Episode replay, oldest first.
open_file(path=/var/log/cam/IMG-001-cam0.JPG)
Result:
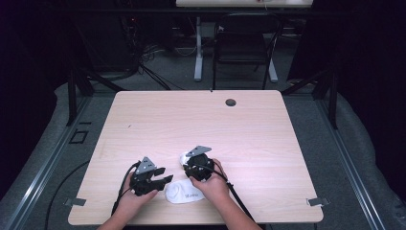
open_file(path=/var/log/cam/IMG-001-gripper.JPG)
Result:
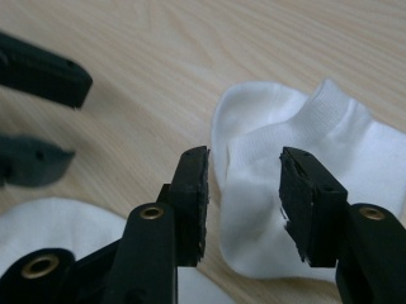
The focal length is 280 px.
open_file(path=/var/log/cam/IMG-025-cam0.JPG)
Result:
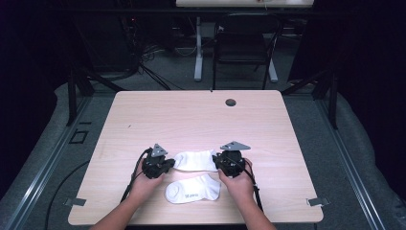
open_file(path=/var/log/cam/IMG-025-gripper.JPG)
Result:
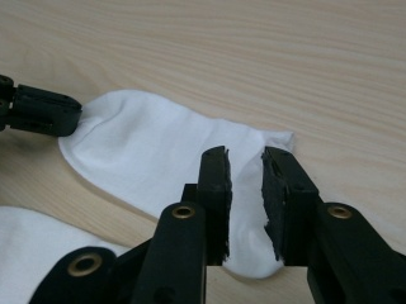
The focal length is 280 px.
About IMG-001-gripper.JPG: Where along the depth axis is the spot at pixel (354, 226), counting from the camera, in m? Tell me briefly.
Somewhere near 0.059 m.

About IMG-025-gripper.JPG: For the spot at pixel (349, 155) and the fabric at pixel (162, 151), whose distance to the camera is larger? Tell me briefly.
Looks like the fabric at pixel (162, 151).

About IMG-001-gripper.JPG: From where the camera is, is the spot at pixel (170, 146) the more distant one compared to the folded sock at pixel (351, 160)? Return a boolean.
true

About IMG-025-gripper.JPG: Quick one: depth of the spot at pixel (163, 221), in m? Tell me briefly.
Its depth is about 0.067 m.

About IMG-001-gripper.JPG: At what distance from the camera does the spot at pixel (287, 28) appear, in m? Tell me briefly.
Close to 0.189 m.

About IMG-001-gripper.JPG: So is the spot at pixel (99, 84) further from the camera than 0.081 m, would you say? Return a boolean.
true

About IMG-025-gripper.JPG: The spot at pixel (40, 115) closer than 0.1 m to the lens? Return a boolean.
false

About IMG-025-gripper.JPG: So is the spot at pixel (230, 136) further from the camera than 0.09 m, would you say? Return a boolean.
true

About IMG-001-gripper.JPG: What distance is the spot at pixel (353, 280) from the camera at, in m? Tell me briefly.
Close to 0.060 m.

